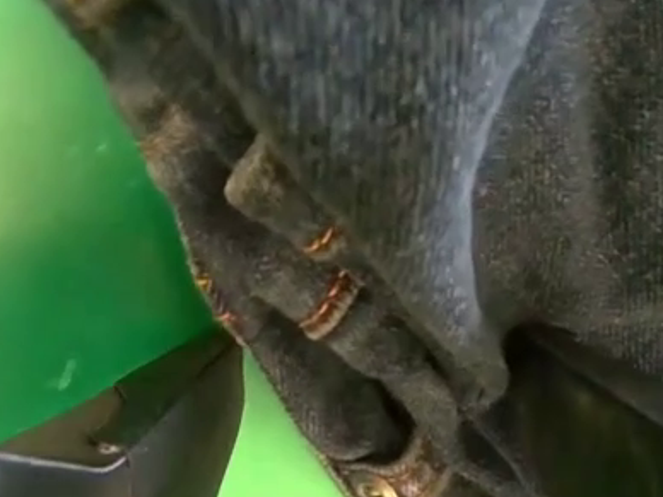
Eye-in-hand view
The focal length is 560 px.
distance camera to the point at [178, 260] = 3.7 in
the point at [117, 229] depth estimate = 3.5 in
the point at [617, 11] depth from viewpoint = 3.7 in
the point at [287, 337] z-depth = 3.6 in
the point at [540, 163] depth estimate = 3.8 in
est. distance the point at [540, 163] to the point at [287, 337] = 2.1 in
the point at [574, 222] camera range = 3.9 in
